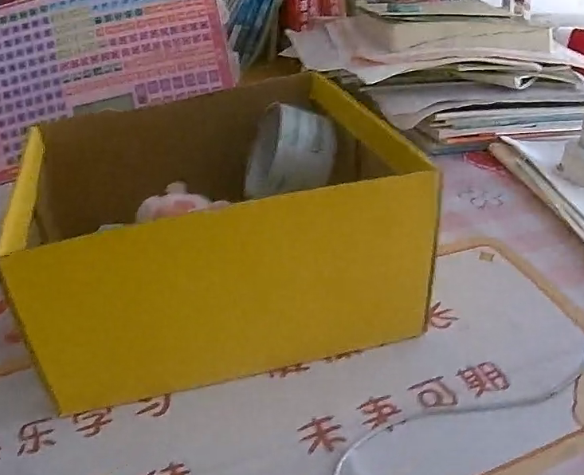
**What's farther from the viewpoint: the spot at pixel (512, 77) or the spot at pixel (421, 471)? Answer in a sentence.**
Depth comparison of the spot at pixel (512, 77) and the spot at pixel (421, 471): the farther is the spot at pixel (512, 77).

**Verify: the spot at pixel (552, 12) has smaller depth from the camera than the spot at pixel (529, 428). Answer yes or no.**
No.

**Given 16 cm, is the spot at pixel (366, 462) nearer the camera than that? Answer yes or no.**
No.

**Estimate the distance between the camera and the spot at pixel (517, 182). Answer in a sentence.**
The z-distance from the camera to the spot at pixel (517, 182) is 58.2 cm.

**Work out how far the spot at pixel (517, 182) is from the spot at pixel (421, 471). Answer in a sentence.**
The estimated distance from the spot at pixel (421, 471) to the spot at pixel (517, 182) is 37.5 cm.

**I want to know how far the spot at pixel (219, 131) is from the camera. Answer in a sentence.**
The spot at pixel (219, 131) has a depth from the camera of 49.9 cm.

